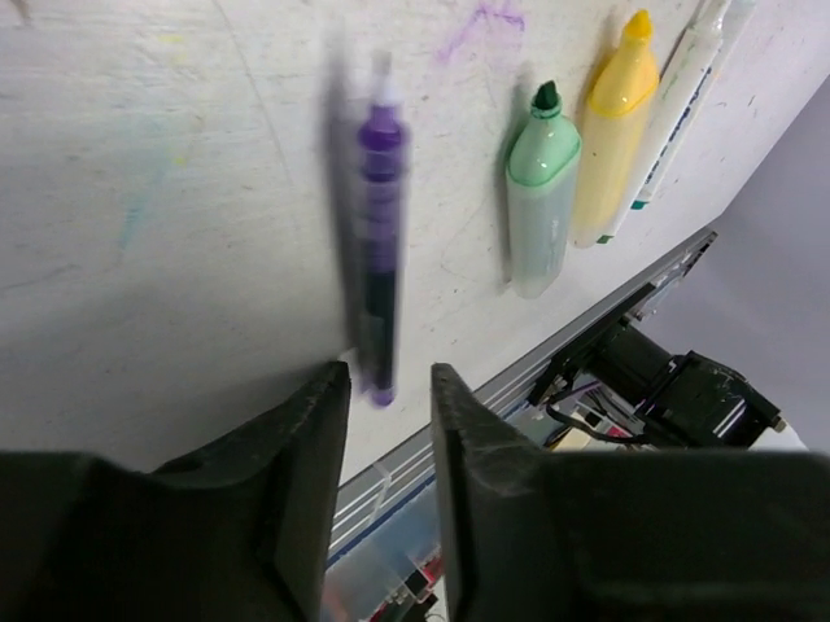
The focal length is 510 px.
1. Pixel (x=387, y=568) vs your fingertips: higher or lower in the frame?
lower
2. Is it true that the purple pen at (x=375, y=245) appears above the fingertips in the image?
yes
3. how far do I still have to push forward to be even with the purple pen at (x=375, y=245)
0.2 in
